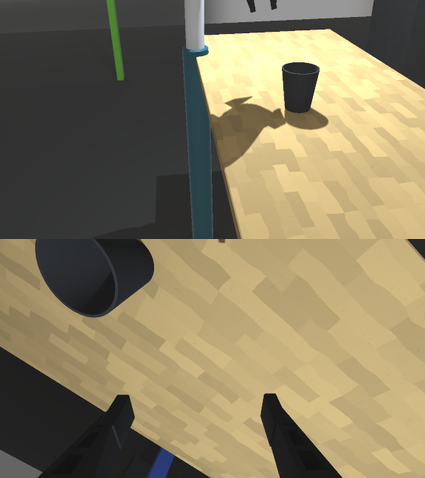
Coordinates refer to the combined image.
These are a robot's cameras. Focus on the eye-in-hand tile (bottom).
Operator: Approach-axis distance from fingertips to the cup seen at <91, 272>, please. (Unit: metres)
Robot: 0.192 metres
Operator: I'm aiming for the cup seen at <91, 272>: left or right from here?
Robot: left
